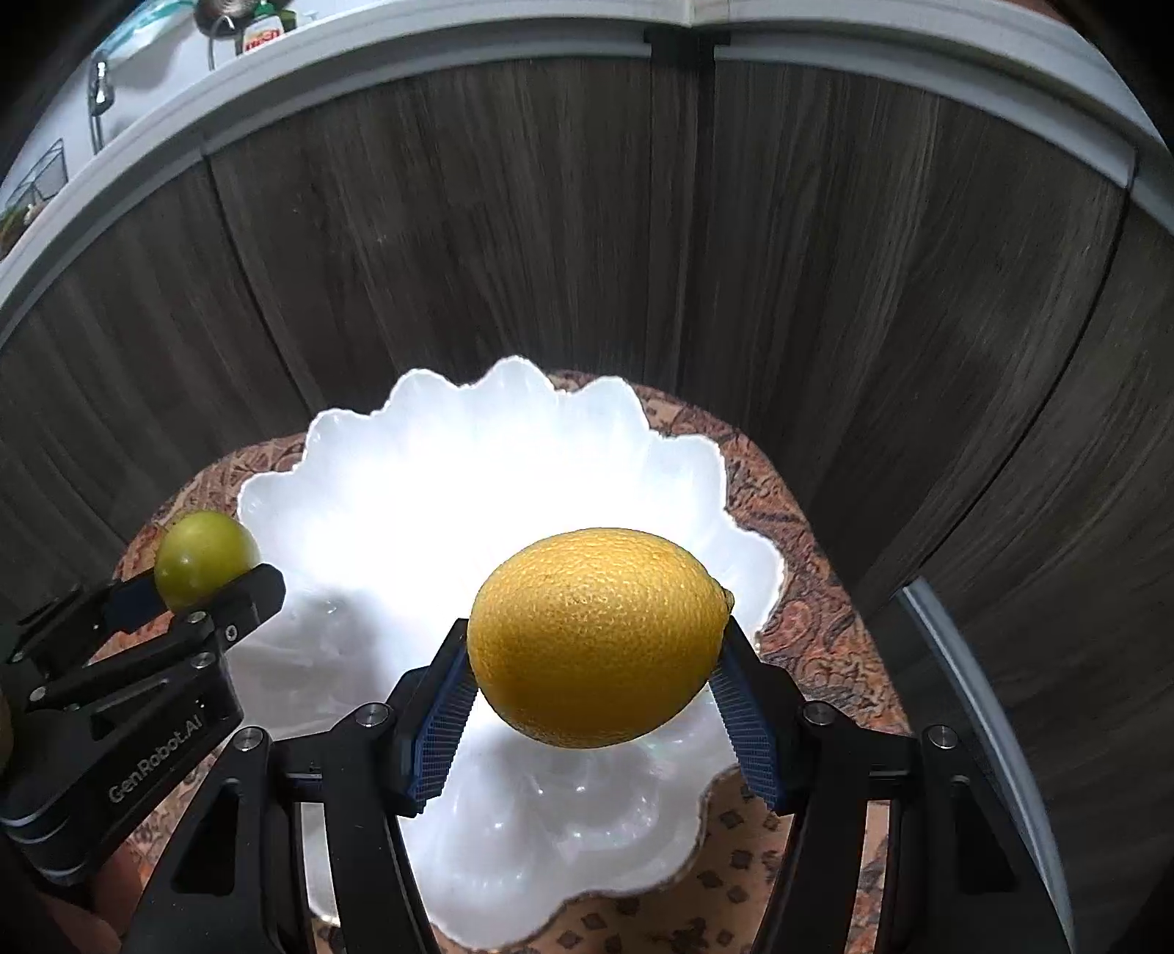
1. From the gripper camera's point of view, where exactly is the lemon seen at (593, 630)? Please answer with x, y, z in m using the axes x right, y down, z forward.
(0.000, 0.024, 0.086)
